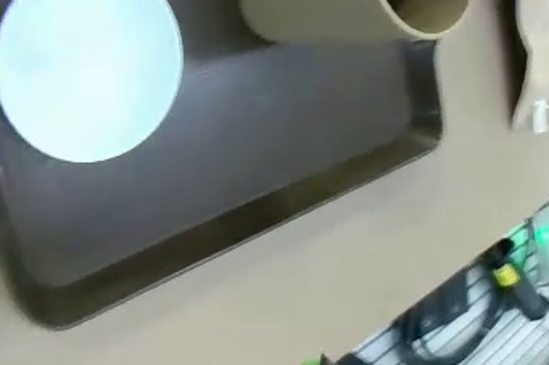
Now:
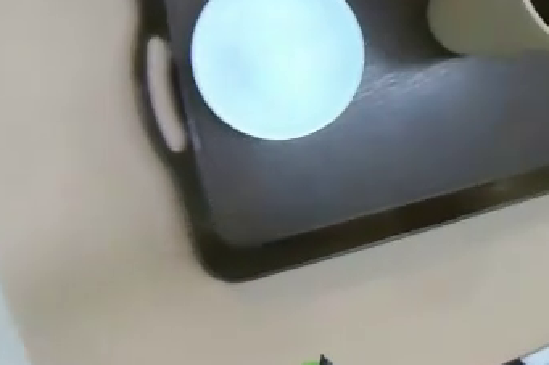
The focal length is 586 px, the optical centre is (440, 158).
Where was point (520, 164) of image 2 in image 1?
[338, 154]
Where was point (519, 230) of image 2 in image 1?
[341, 222]
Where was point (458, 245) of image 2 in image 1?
[283, 245]
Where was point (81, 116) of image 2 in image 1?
out of view
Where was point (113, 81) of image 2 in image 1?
out of view
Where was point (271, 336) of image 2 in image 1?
out of view
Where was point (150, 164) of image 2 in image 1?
out of view
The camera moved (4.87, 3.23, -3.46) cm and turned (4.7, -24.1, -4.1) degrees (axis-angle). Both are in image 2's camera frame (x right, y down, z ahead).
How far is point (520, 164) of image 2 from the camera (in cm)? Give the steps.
Match in image 1: (338, 154)
Lens distortion: small
Without the rotation = (338, 154) rotated by (-4.7, 24.1, 4.1) degrees = (587, 205)
Parallax in x = 587 - 520 = 67 px
Pixels from centre = 587 - 440 = 147 px
Depth = (focal length · move right - pixels from centre · move ahead) / parallax = (586 · 4.87 - 147 · (-3.46)) / 67 = (2853.82 - (-508.62)) / 67 = 3362.44 / 67 = 50.2 cm
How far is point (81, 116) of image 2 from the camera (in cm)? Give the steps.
Match in image 1: out of view, so can't triangulate
Depth ≈ 37.1 cm
